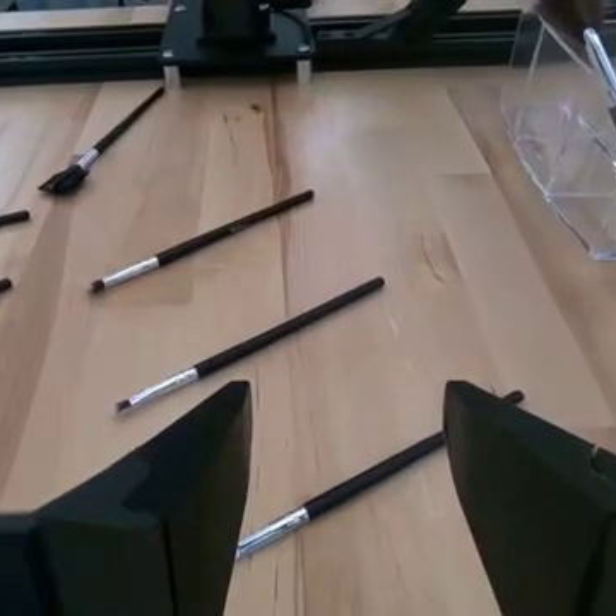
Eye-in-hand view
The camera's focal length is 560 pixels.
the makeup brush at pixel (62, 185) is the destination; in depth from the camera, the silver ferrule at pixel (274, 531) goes farther
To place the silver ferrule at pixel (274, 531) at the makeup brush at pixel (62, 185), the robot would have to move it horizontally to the left in the image.
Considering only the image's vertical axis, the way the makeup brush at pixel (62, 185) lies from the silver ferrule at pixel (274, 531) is up.
